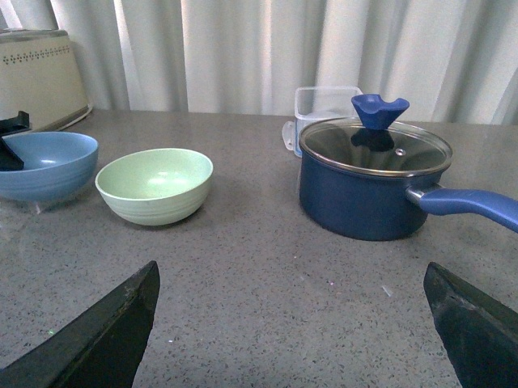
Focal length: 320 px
Which is closer to the manipulator's fingertips, the long handle located at (x=439, y=201) or the glossy pale mint-green round bowl located at (x=154, y=187)?
Answer:
That would be the long handle.
left or right to line up w/ the blue bowl located at (x=58, y=178)?
Answer:
Easy: left.
How far should I advance the hand so its fingertips are level with the blue bowl located at (x=58, y=178) in inches?
Answer:
The blue bowl located at (x=58, y=178): 9.4 inches.
